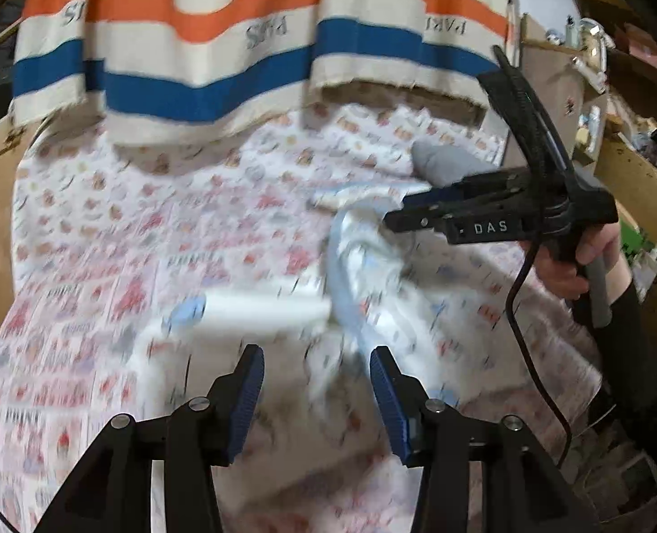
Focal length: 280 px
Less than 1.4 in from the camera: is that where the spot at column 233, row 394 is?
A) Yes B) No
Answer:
B
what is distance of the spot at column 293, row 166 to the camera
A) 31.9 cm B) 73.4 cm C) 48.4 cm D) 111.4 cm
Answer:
C
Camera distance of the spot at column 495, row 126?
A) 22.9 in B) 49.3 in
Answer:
A
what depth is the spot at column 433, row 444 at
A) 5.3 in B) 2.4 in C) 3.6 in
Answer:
B
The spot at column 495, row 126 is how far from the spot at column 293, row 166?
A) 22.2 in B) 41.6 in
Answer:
A
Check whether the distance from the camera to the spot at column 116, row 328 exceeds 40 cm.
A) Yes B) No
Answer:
B
